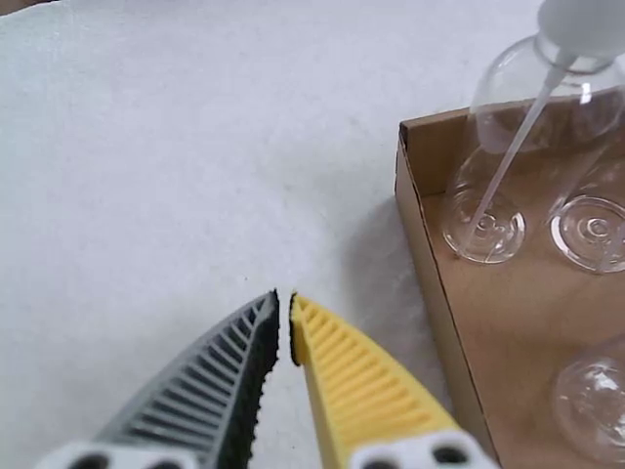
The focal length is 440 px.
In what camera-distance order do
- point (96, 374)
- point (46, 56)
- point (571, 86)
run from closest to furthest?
point (571, 86), point (96, 374), point (46, 56)

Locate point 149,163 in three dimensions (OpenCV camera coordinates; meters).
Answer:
(-0.074, -0.032, 0.216)

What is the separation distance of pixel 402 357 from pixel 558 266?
0.07 meters

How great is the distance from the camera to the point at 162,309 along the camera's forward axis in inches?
7.31

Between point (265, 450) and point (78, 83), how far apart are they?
0.21m

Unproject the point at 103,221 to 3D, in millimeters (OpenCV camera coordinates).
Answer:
(-91, -4, 205)

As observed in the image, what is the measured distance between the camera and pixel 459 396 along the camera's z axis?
14.6 cm

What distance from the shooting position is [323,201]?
201 mm

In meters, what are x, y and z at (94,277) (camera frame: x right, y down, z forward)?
(-0.090, 0.020, 0.194)

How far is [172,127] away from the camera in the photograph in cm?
22.3

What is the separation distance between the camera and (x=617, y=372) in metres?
0.17

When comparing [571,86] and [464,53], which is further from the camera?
[464,53]

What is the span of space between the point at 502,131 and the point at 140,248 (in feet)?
0.50

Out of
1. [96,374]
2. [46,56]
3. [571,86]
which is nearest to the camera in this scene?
[571,86]

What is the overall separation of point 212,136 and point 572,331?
0.18 meters

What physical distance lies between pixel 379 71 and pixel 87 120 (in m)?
0.15

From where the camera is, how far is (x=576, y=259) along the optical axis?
7.20 inches

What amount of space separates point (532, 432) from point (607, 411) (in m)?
0.03

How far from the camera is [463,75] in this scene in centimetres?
22.4

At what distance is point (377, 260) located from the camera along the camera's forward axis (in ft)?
0.61

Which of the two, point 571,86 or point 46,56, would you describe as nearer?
point 571,86

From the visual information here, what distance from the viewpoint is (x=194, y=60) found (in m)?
0.24

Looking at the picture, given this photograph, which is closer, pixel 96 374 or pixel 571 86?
pixel 571 86
